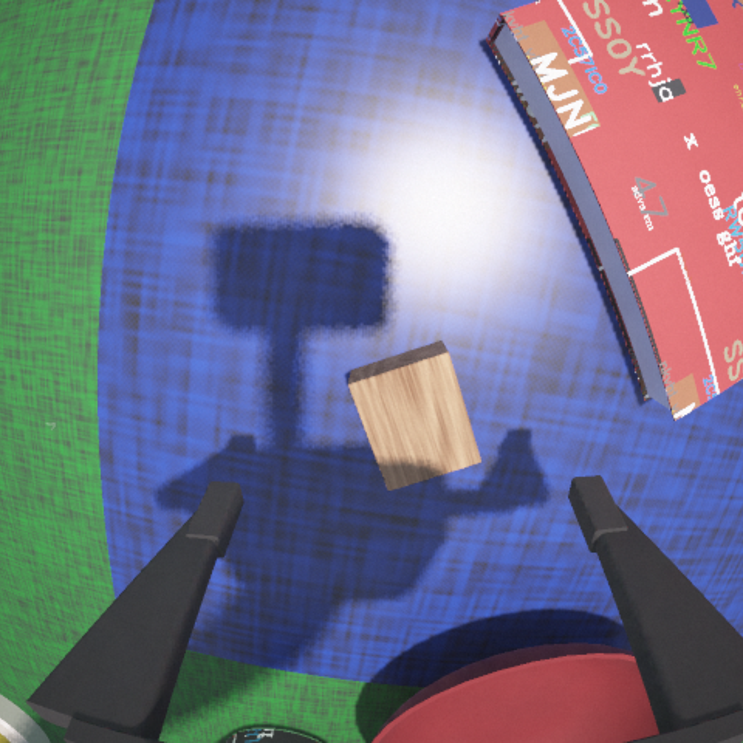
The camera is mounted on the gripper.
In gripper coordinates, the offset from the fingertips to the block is 0.3 centimeters right, 0.6 centimeters up and 3.3 centimeters forward.
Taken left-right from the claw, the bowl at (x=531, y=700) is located 7.2 centimeters right.
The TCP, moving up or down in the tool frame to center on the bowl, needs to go 17.4 centimeters down.
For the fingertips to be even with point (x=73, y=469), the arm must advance 4.3 centimeters.
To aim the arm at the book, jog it 11.0 centimeters right and 9.5 centimeters up.
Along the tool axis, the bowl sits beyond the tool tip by 1.5 centimeters.
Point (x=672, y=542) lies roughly 15.8 centimeters from the fingertips.
